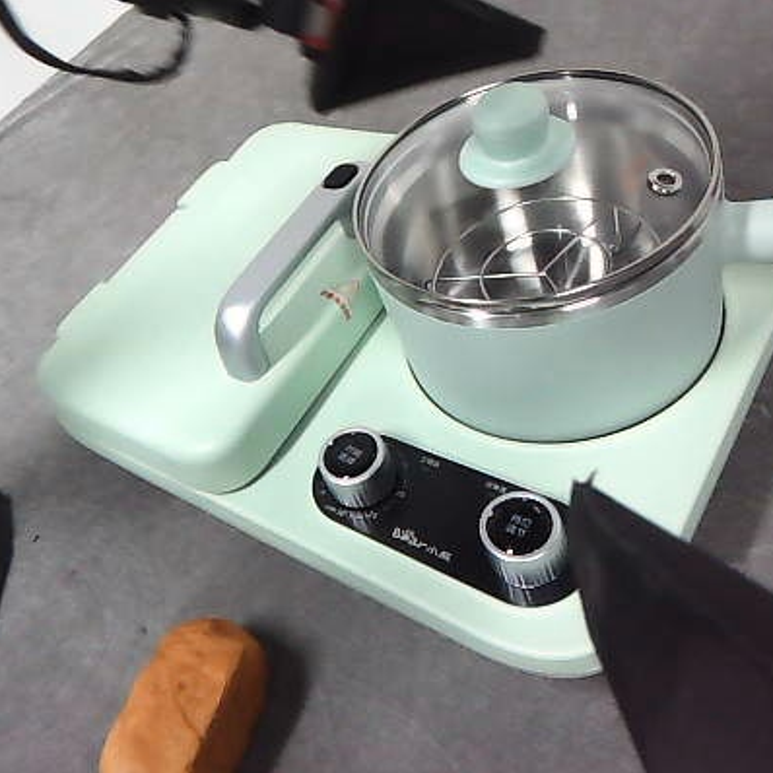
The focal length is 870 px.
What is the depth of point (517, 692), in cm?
38.4
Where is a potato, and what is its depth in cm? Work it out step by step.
Pixel: (189, 700)
Opposite edges: (135, 682), (251, 740)
Apparent size = √((251 − 135)² + (740 − 682)²) = 130 px
Actual size ≈ 6.0 cm
Distance from the camera = focal length × actual size ÷ apparent size = 870 × 6.0 ÷ 130 = 40.2 cm
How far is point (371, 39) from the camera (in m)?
0.325
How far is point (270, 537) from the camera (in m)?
0.431
